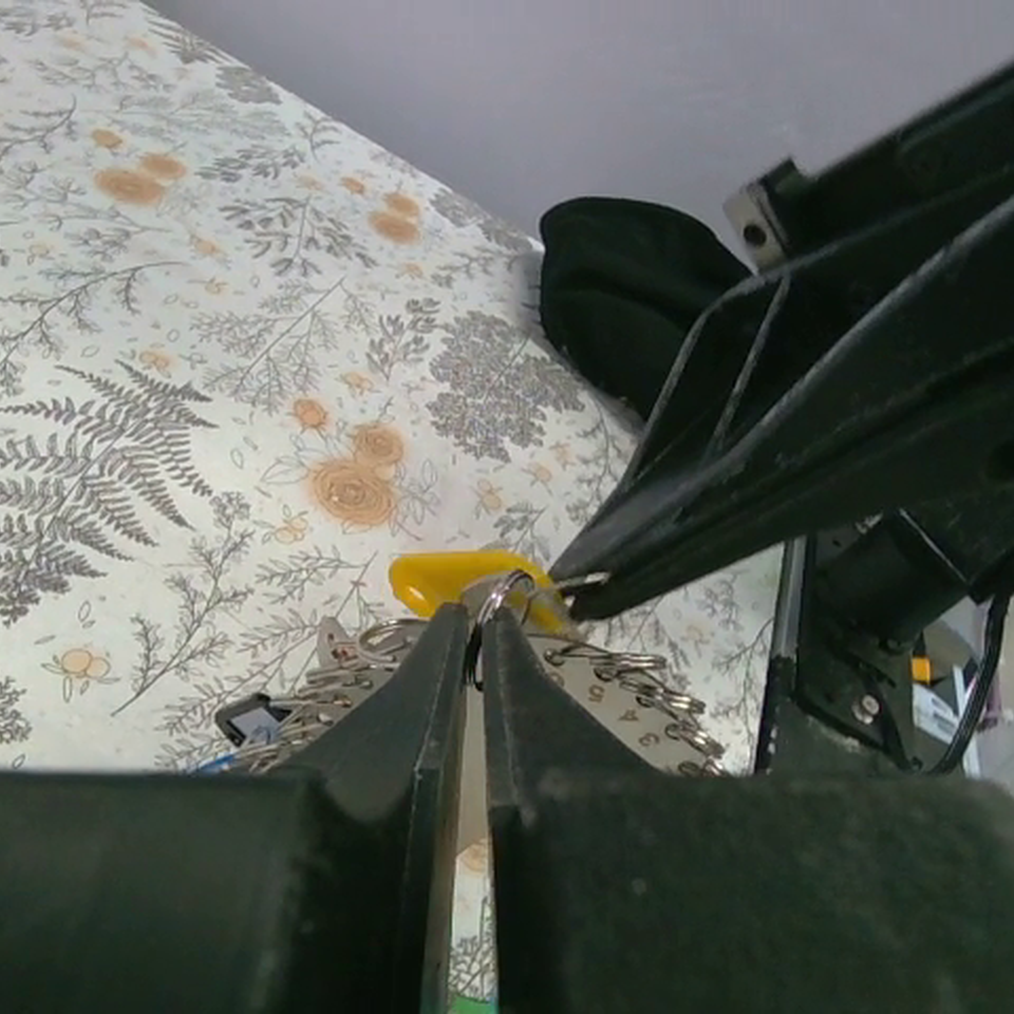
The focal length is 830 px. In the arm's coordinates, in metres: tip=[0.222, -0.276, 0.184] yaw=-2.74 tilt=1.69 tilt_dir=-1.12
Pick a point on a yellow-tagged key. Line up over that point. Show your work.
Yellow-tagged key: pixel (427, 579)
Where the gripper would land: (268, 948)
Error right in the picture ≈ -0.003 m
Error up in the picture ≈ 0.023 m
Picture right, in the arm's axes = (cos(yaw), sin(yaw)) = (cos(-2.74), sin(-2.74)) = (-0.920, -0.391)
Picture up, in the arm's axes = (-sin(yaw), cos(yaw)) = (0.391, -0.920)
Move = error right × picture right + error up × picture up = -0.003 × (-0.920, -0.391) + 0.023 × (0.391, -0.920) = (0.012, -0.020) m
New position = tip + move = (0.222, -0.276) + (0.012, -0.020) = (0.234, -0.296) m
Distance to move = √(0.012² + (-0.020)²) = 0.023 m
Lined up to begin with (within 0.02 m)? 0.023 ≥ 0.02, so no
